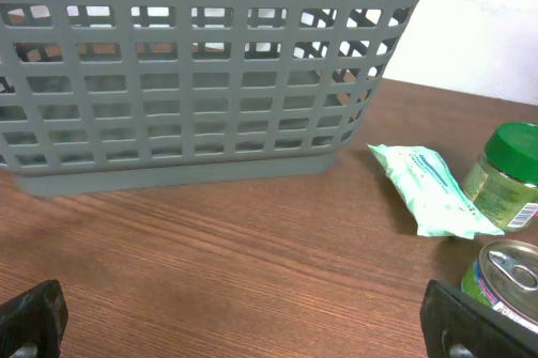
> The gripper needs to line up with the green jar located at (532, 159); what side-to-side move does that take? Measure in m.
0.231 meters right, approximately.
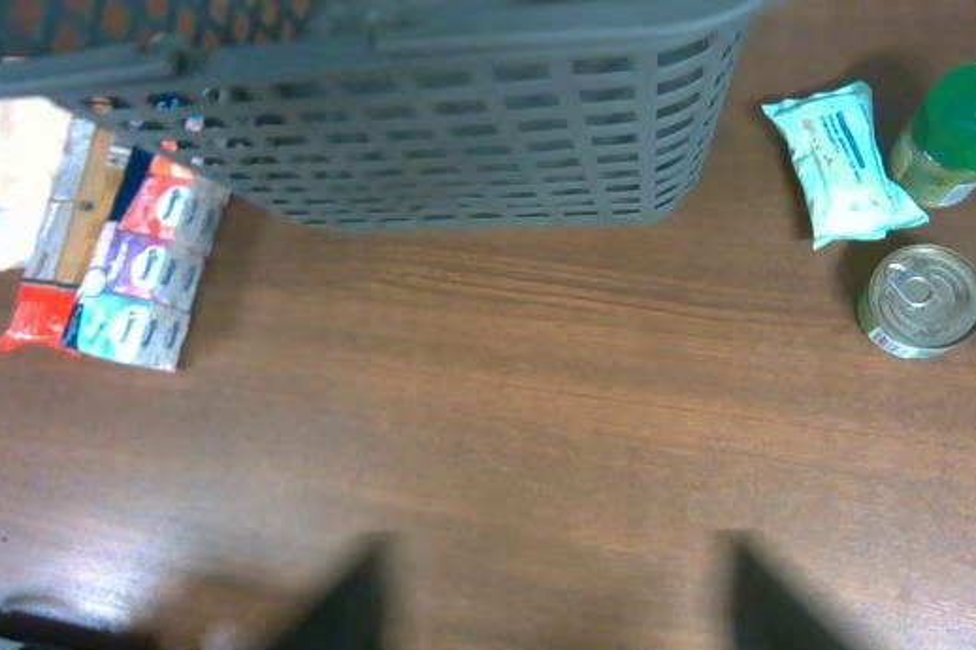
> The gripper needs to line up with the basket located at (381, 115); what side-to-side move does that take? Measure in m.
0.093 meters left, approximately.
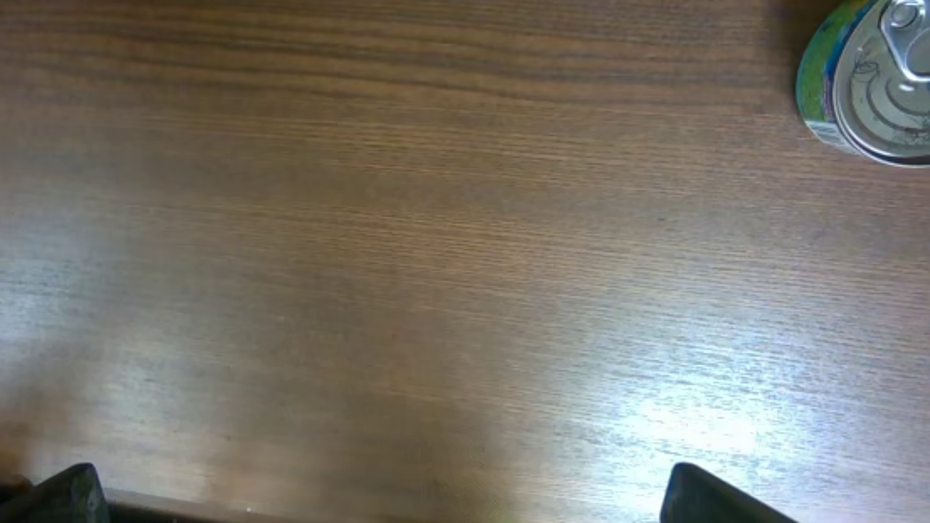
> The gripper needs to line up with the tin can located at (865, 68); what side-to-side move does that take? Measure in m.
0.186 meters right, approximately.
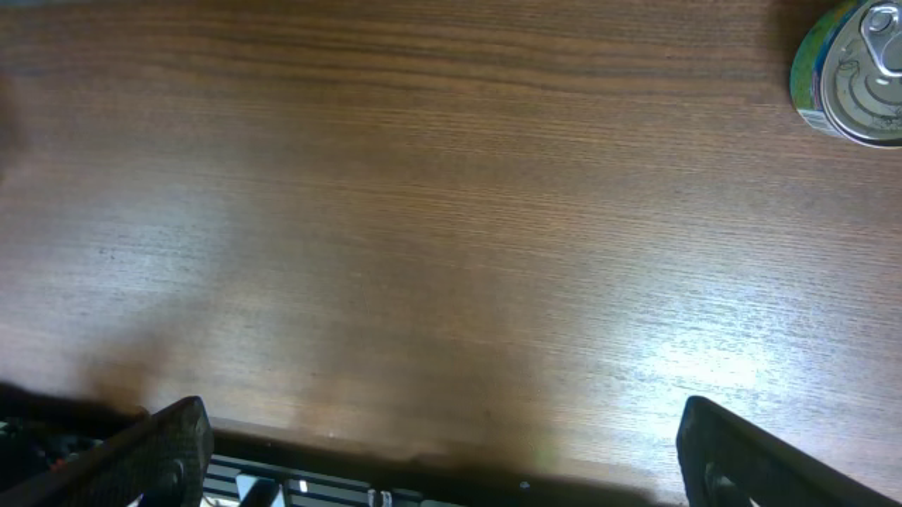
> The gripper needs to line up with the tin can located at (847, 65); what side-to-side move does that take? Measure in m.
0.186 meters right, approximately.
